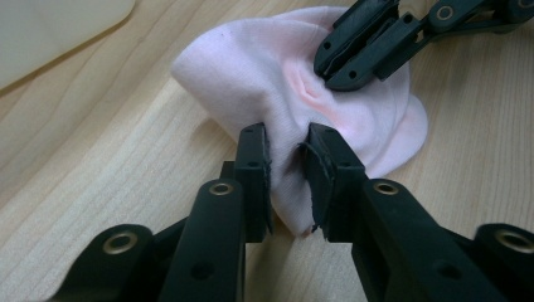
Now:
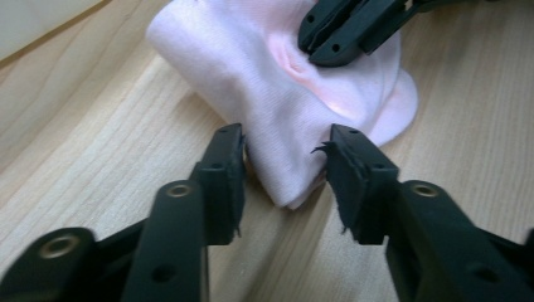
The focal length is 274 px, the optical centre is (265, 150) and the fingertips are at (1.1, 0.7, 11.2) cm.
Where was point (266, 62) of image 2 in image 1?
[283, 85]
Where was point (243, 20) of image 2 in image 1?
[262, 49]
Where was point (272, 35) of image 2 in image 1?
[287, 62]
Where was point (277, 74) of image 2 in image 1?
[294, 98]
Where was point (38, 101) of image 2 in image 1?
[51, 122]
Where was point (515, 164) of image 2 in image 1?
[521, 187]
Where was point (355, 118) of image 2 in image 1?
[370, 142]
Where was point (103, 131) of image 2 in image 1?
[118, 154]
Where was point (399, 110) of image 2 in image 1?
[411, 134]
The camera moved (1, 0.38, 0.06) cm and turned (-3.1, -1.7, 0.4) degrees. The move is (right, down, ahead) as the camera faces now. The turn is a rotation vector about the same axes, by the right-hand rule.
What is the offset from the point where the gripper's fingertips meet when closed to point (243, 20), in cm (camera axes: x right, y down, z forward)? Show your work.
In image 1: (262, 49)
Lens distortion: small
Without the rotation = (262, 49) rotated by (3.1, 1.7, -0.4) degrees = (269, 32)
Shift in x = 269 - 243 = 26 px
Pixels from centre = 269 - 265 = 4 px
Depth = (focal length * move right - pixels from centre * move ahead) / shift = (274 * 1 - 4 * 0.06) / 26 = (274 - 0.24) / 26 = 273.76 / 26 = 10.5 cm
Right of the camera = (x - centre x) * depth / focal length = (243 - 265) * 10.5 / 274 = -0.8 cm
Down from the camera = (y - centre y) * depth / focal length = (20 - 150) * 10.5 / 274 = -5.0 cm
Offset = (right, down, depth) - fingertips = (-0.8, -5.0, 10.5) - (1.1, 0.7, 11.2) = (-1.9, -5.7, -0.7) cm
Is that point where the fingertips would close? no
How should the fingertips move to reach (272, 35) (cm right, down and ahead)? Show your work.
In image 1: (287, 62)
Lens distortion: small
Without the rotation = (287, 62) rotated by (3.1, 1.7, -0.4) degrees = (295, 45)
Shift in x = 295 - 272 = 23 px
Pixels from centre = 295 - 265 = 30 px
Depth = (focal length * move right - pixels from centre * move ahead) / shift = (274 * 1 - 30 * 0.06) / 23 = (274 - 1.8) / 23 = 272.2 / 23 = 11.8 cm
Right of the camera = (x - centre x) * depth / focal length = (272 - 265) * 11.8 / 274 = 0.3 cm
Down from the camera = (y - centre y) * depth / focal length = (35 - 150) * 11.8 / 274 = -5.0 cm
Offset = (right, down, depth) - fingertips = (0.3, -5.0, 11.8) - (1.1, 0.7, 11.2) = (-0.8, -5.7, 0.6) cm
Is that point where the fingertips would close? no
